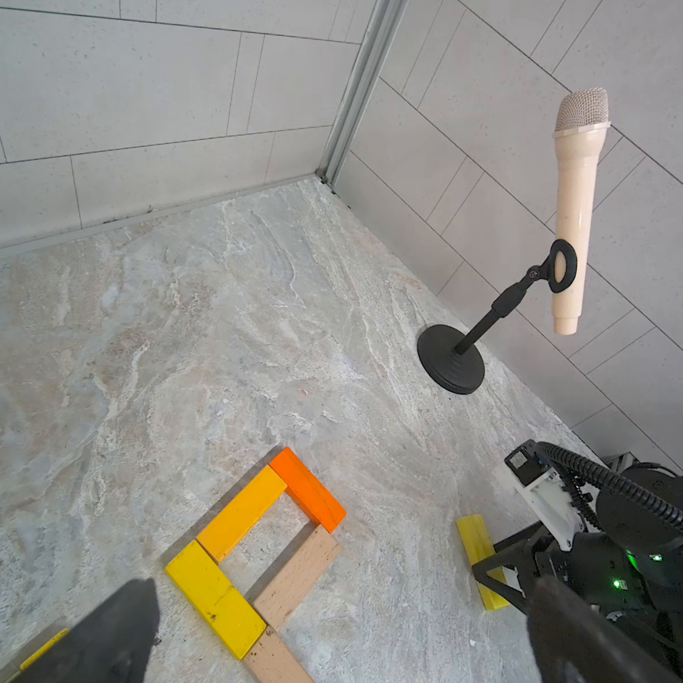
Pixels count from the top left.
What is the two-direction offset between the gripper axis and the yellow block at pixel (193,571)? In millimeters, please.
Left 120 mm; down 191 mm.
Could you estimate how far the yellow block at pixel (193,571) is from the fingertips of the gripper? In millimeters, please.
Approx. 272 mm.
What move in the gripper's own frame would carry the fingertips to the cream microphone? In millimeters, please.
Right 227 mm; up 124 mm; forward 368 mm.
